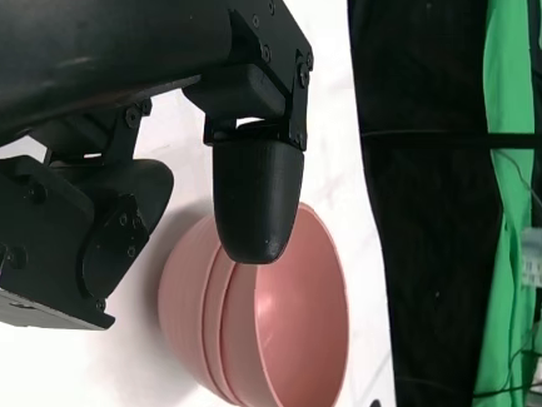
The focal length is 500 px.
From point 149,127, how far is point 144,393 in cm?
16.0

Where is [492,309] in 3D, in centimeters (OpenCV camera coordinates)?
(38.2, 18.4, 88.6)

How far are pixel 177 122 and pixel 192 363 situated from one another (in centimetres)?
14.6

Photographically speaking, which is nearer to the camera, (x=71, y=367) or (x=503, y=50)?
(x=71, y=367)

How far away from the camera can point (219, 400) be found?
0.36 m

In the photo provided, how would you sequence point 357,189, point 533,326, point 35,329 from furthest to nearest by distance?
point 533,326 > point 357,189 > point 35,329

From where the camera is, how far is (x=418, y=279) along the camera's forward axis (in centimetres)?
93.4

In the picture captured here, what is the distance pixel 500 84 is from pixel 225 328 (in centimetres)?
67.8

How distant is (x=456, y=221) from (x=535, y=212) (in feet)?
0.99

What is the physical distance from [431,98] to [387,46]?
0.11 meters

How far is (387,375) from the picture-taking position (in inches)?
26.95

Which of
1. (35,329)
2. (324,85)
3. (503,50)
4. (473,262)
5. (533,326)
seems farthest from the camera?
(533,326)

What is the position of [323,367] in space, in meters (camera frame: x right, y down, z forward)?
(0.033, 0.105, 0.323)

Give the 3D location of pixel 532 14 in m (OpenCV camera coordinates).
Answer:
(0.447, -0.325, 0.863)

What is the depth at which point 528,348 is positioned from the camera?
114.0 centimetres

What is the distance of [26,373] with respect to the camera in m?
0.23

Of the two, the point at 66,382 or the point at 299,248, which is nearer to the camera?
the point at 66,382

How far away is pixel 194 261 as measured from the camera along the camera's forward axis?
0.26 m

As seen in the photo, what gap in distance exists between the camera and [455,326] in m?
0.93

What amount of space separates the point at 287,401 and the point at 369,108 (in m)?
0.65

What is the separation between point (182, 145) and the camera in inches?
12.45

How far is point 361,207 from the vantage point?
23.14 inches

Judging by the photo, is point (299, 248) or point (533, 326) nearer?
point (299, 248)
